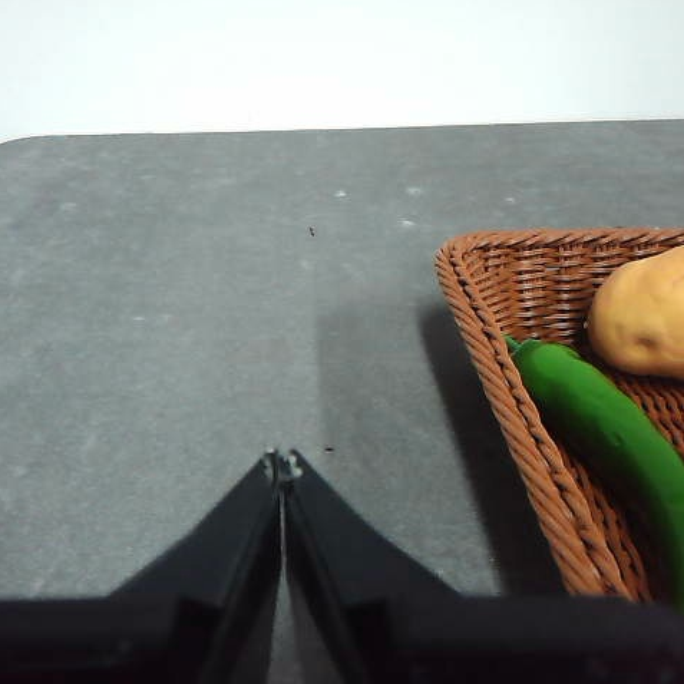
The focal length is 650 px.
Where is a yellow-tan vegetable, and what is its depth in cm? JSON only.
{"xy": [658, 321], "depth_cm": 29.4}
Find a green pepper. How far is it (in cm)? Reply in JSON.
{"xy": [607, 432], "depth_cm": 25.4}
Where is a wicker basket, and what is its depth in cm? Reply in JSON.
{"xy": [526, 283], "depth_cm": 35.5}
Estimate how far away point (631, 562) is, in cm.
23.5
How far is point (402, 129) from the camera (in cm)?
74.5
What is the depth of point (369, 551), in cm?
8.9
